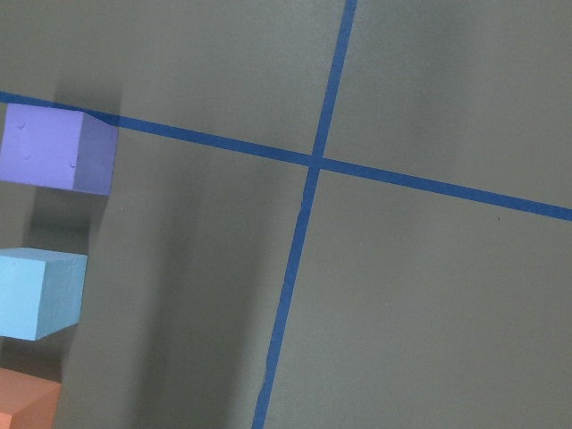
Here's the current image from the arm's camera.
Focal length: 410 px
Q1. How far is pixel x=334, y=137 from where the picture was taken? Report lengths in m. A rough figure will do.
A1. ~0.37 m

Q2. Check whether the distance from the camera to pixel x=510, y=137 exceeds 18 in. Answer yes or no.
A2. no

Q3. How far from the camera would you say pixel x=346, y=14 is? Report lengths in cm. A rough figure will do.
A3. ~37 cm

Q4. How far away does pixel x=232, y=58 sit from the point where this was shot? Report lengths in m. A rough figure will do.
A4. ~0.37 m

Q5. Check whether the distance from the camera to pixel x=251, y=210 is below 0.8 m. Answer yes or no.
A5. yes

